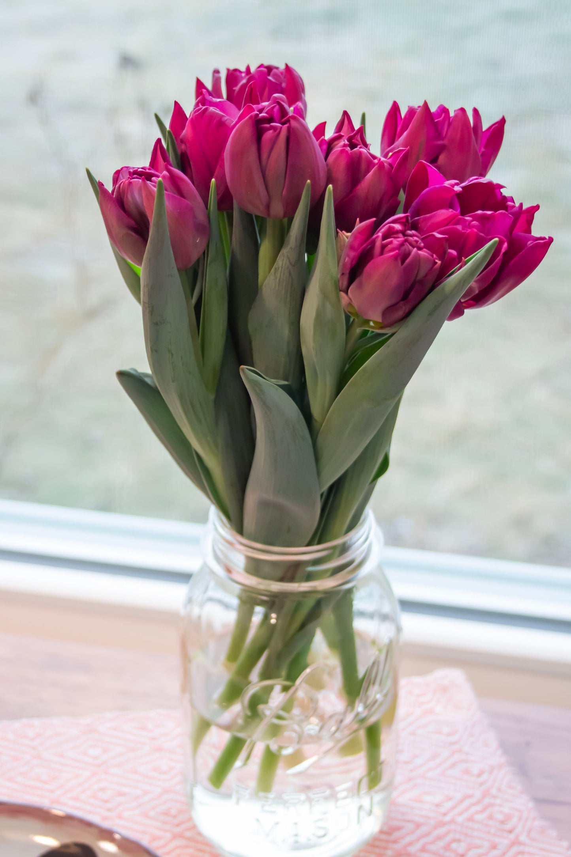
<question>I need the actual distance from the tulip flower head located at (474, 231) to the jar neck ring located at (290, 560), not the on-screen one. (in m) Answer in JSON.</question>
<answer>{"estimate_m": 0.199}</answer>
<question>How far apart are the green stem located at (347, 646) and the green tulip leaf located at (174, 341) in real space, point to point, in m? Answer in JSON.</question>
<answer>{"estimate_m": 0.201}</answer>
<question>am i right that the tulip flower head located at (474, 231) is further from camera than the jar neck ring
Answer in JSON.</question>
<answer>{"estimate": false}</answer>
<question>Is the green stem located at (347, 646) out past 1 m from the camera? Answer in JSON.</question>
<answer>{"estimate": false}</answer>
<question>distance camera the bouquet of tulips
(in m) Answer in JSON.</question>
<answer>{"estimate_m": 0.569}</answer>
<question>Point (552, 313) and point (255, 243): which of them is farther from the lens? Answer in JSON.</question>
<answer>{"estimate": "point (552, 313)"}</answer>
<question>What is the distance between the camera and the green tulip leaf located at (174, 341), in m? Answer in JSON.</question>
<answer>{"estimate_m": 0.561}</answer>
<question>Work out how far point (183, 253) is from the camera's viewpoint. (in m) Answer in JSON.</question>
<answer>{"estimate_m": 0.550}</answer>
